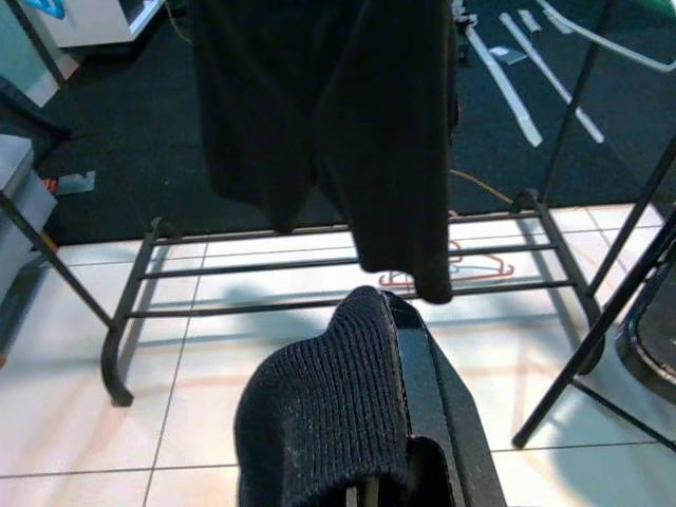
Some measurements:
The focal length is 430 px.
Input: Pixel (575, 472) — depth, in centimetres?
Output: 78.4
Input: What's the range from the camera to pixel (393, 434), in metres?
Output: 0.062
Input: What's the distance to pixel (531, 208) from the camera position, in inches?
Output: 45.2
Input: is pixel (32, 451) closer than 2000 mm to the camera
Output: yes
